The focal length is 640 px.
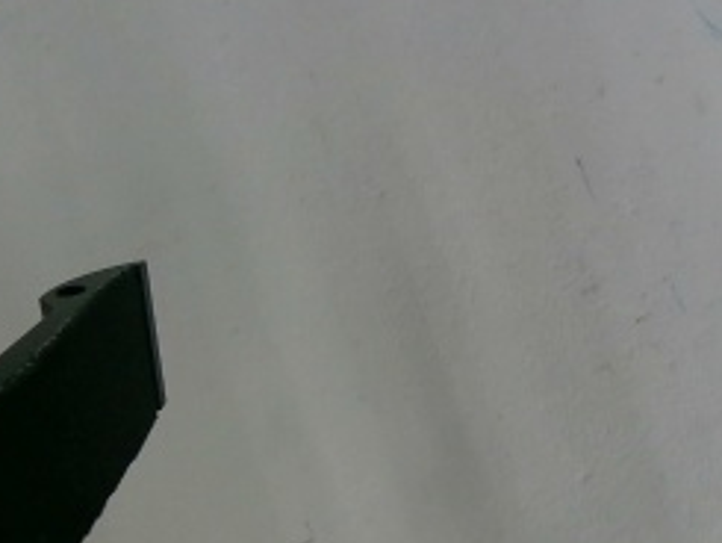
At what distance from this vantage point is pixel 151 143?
22.6 centimetres

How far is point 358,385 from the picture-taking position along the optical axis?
22.0cm

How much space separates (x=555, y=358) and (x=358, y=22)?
0.14m

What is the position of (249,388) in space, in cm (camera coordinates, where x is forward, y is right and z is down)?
(22.1, -3.8, 3.9)

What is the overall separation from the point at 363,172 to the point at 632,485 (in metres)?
0.14

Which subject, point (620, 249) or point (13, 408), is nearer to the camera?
point (13, 408)

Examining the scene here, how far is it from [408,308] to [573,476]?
7.9 cm

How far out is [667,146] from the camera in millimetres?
220

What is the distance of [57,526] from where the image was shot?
2.97 inches

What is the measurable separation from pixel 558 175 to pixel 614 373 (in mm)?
71

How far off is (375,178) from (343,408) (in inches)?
3.13

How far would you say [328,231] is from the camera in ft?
0.73

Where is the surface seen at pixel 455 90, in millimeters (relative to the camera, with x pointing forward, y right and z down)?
(224, 34, -64)

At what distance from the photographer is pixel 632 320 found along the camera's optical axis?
0.22m

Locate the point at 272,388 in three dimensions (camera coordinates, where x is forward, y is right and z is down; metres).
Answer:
(0.221, -0.030, 0.039)

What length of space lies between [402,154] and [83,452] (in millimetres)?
163

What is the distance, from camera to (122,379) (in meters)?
0.09

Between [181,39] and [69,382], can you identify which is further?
[181,39]

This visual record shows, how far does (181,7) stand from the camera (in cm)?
22.8

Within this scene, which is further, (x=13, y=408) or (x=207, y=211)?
(x=207, y=211)

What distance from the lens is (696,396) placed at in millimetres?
216
